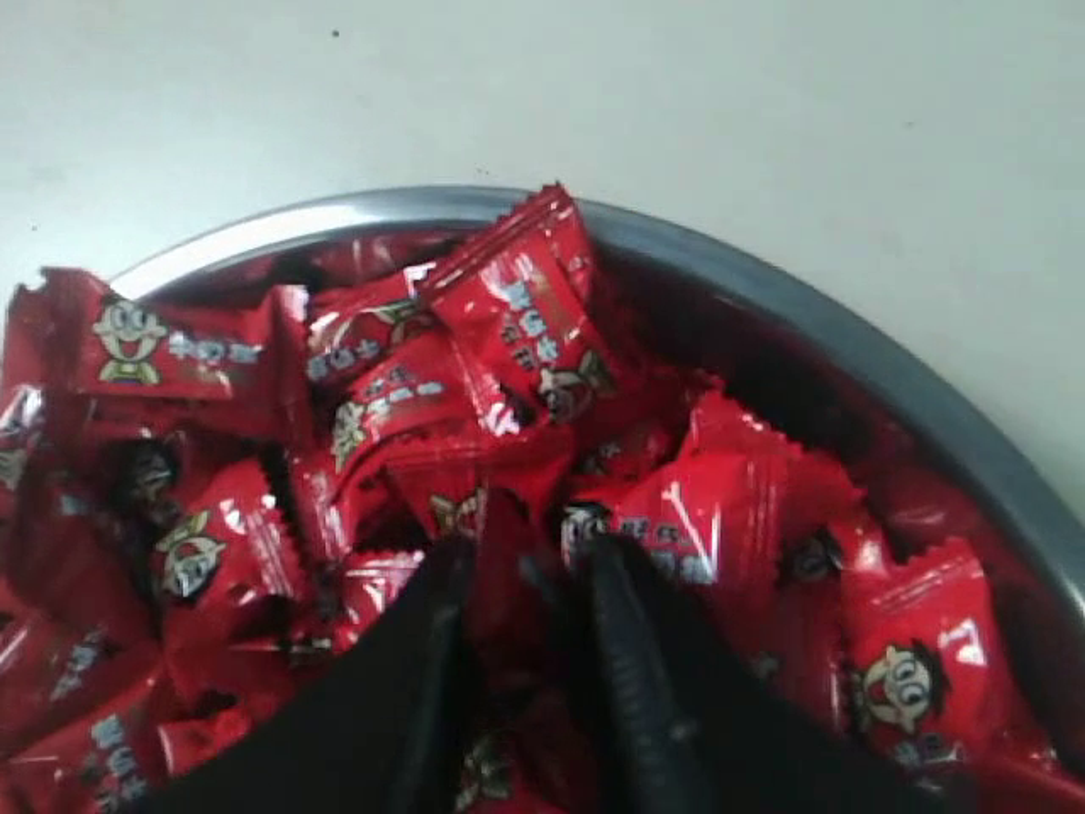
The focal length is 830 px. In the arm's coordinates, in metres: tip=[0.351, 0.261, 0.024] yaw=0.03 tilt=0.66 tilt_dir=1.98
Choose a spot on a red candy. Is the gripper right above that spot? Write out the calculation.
Red candy: at (511, 579)
Going straight down, the gripper lands at: (536, 592)
Offset right in the image ≈ -0.001 m
Offset up in the image ≈ 0.002 m
Image right, in the arm's axes = (cos(yaw), sin(yaw)) = (cos(0.03), sin(0.03)) = (1.000, 0.030)
Image up, in the arm's axes = (-sin(yaw), cos(yaw)) = (-0.030, 1.000)
Move = offset right * image right + offset up * image up = -0.001 * (1.000, 0.030) + 0.002 * (-0.030, 1.000) = (-0.001, 0.002) m
Target = tip + move = (0.351, 0.261) + (-0.001, 0.002) = (0.350, 0.263) m
Length of the move = sqrt((-0.001)^2 + 0.002^2) = 0.002 m
Lined up (within 0.02 m)? 0.002 < 0.02, so yes
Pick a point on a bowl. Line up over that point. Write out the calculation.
Bowl: at (814, 324)
Going straight down, the gripper lands at: (536, 592)
Offset right in the image ≈ 0.040 m
Offset up in the image ≈ 0.040 m
Image right, in the arm's axes = (cos(yaw), sin(yaw)) = (cos(0.03), sin(0.03)) = (1.000, 0.030)
Image up, in the arm's axes = (-sin(yaw), cos(yaw)) = (-0.030, 1.000)
Move = offset right * image right + offset up * image up = 0.040 * (1.000, 0.030) + 0.040 * (-0.030, 1.000) = (0.039, 0.041) m
Target = tip + move = (0.351, 0.261) + (0.039, 0.041) = (0.390, 0.302) m
Length of the move = sqrt(0.039^2 + 0.041^2) = 0.057 m
Lined up before the move (within 0.02 m)? 0.057 >= 0.02, so no
